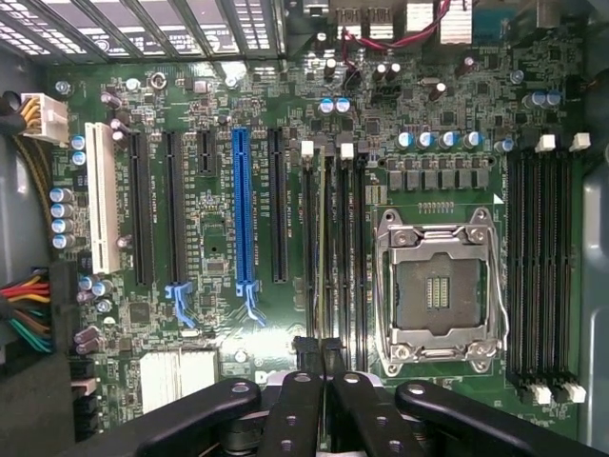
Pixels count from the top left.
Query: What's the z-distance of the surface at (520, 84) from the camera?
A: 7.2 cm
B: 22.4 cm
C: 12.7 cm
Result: B: 22.4 cm
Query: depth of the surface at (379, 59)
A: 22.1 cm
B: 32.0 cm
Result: A: 22.1 cm
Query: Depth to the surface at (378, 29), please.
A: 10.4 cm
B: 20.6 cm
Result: B: 20.6 cm
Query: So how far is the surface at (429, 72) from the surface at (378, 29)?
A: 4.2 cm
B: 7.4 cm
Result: A: 4.2 cm
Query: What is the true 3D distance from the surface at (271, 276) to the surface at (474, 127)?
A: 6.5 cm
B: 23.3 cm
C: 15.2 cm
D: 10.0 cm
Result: C: 15.2 cm
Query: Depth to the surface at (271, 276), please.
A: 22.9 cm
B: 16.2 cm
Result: A: 22.9 cm
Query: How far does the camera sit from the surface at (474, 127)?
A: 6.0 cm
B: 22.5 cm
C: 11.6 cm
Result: B: 22.5 cm
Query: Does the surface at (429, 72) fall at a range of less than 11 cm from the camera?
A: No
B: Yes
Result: A: No
